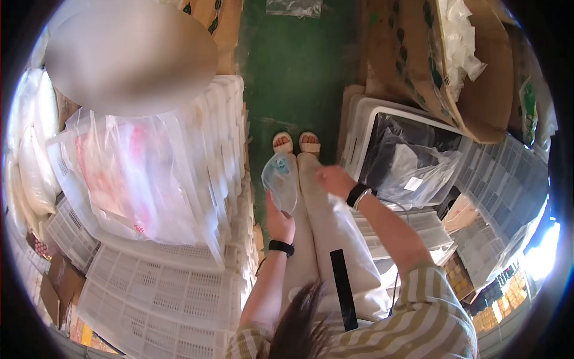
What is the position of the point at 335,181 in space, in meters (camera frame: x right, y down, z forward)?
(0.123, 0.009, 0.416)

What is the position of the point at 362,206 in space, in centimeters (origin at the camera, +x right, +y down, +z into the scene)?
(16.9, 6.1, 36.0)

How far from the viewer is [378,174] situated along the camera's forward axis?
0.500 metres

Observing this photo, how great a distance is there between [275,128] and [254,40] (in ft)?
1.427

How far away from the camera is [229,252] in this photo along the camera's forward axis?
0.504 meters

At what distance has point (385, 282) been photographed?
44.0 centimetres

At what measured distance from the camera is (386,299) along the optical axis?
0.333 meters

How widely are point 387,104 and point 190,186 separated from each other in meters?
0.611

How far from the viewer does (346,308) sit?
0.300m

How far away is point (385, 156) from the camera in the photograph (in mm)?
461

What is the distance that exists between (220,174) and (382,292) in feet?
1.622

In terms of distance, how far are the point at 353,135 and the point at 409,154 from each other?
0.817 feet

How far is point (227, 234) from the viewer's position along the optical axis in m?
0.451

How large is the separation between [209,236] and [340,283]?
0.988 feet

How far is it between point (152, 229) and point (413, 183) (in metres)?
0.673

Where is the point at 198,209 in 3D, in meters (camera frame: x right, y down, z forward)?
(-0.137, 0.052, 0.273)

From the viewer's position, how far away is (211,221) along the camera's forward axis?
1.076 ft

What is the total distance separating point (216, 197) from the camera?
1.293 ft
